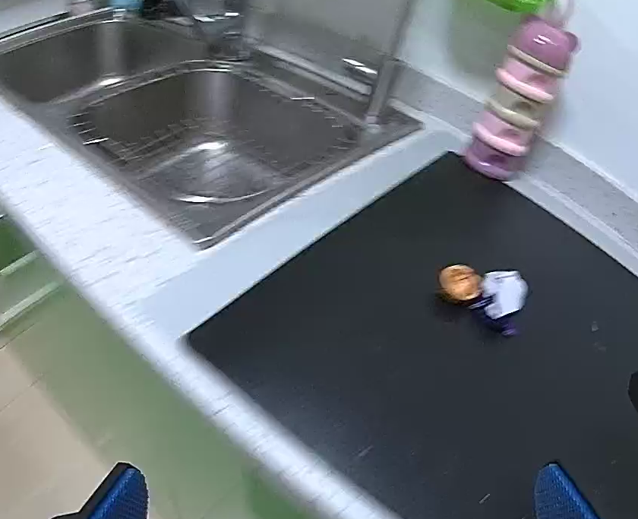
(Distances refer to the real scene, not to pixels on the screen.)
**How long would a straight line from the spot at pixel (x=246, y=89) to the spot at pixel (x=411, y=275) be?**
43 cm

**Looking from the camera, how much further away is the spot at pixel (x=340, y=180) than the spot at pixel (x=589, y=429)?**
17 cm

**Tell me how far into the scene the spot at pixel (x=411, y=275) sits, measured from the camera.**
40 cm

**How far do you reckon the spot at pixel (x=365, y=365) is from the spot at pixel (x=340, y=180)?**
23 cm

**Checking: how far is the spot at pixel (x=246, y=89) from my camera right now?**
67 cm

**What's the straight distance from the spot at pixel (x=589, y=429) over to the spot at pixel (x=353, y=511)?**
21 cm

